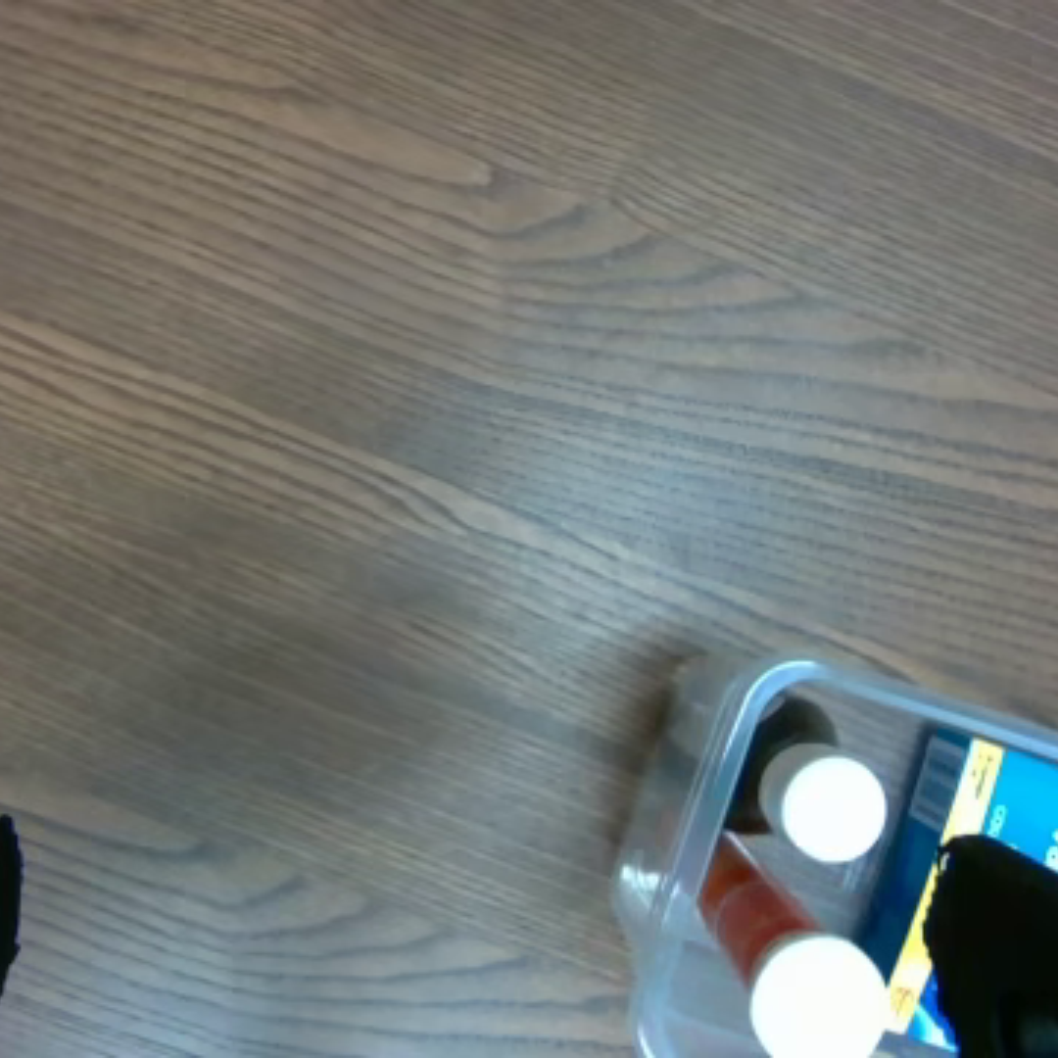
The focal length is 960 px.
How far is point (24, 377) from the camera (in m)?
0.360
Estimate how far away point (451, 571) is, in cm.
37.0
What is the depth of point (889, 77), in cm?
38.1
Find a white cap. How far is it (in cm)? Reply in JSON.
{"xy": [824, 794], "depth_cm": 26.1}
